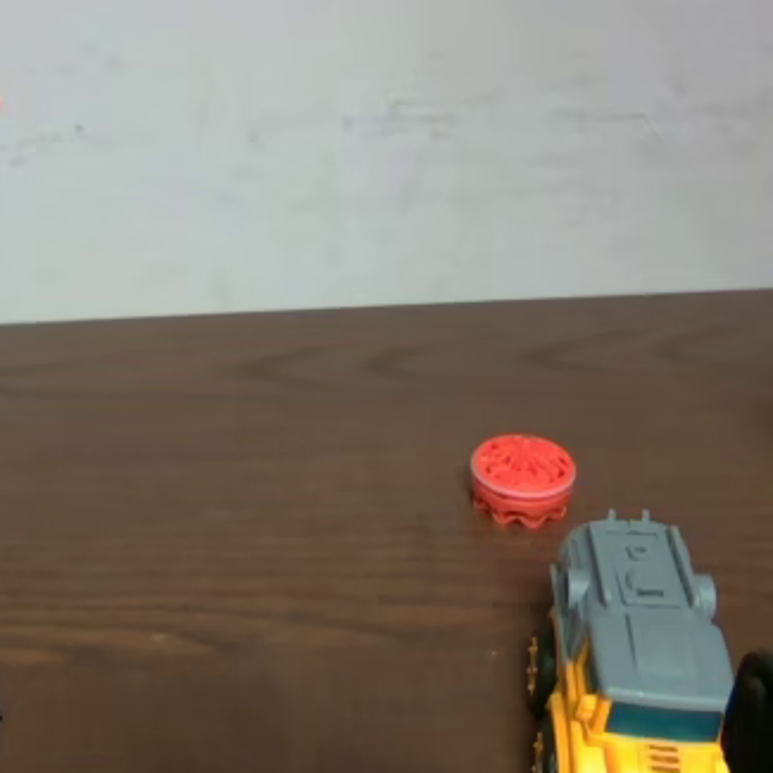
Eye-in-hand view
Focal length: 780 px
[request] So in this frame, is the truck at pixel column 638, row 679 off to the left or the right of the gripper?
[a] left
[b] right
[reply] b
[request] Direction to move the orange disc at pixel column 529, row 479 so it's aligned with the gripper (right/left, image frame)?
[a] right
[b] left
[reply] b
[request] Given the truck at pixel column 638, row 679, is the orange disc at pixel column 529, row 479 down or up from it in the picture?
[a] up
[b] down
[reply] a
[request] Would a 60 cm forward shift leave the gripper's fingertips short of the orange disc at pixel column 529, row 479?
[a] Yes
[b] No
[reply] b
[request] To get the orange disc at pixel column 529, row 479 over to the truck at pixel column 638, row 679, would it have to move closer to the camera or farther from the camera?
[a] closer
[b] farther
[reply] a
